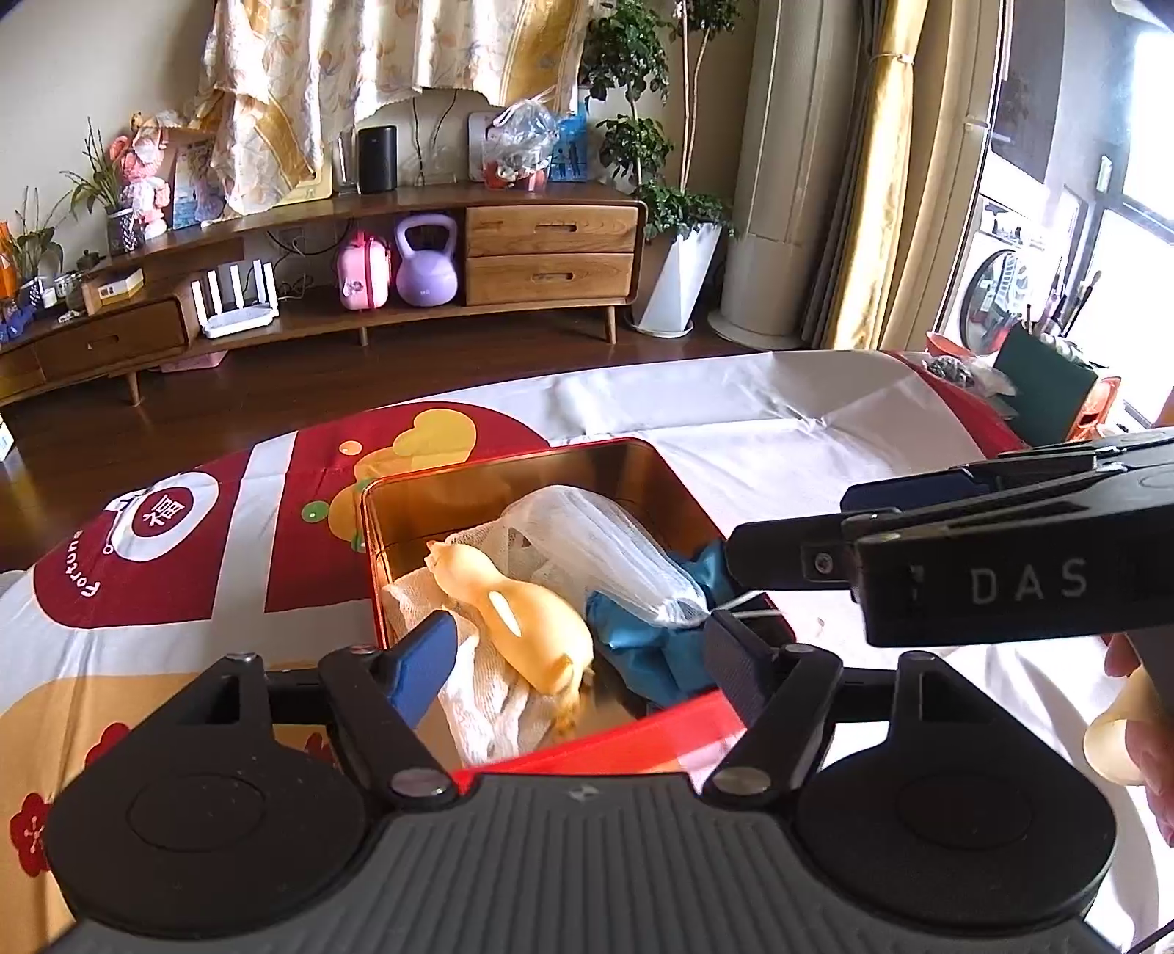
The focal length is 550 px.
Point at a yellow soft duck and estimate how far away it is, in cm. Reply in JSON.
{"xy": [536, 630], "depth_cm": 24.6}
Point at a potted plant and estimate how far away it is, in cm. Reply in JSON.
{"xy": [625, 57], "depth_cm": 117.6}
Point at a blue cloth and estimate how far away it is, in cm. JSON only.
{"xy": [658, 660], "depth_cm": 25.8}
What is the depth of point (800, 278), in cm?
160.7
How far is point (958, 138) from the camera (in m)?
1.109
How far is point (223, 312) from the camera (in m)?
1.352
